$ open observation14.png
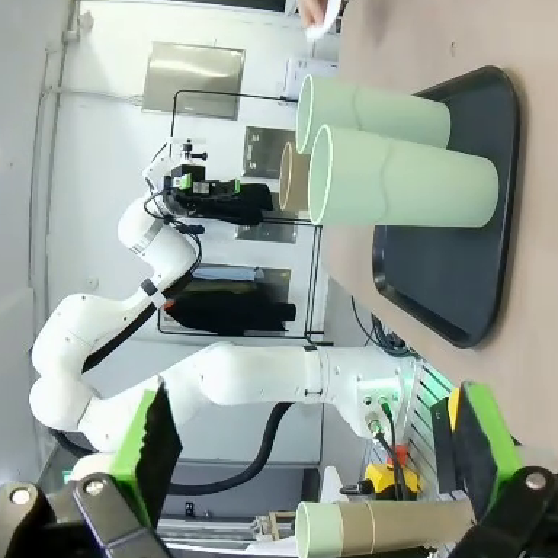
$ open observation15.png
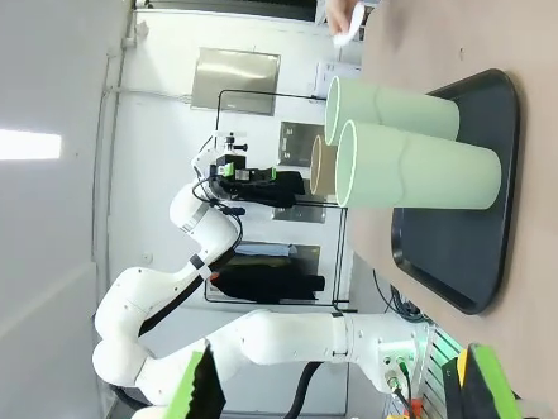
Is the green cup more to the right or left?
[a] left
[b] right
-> [b] right
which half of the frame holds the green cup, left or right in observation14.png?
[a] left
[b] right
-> [b] right
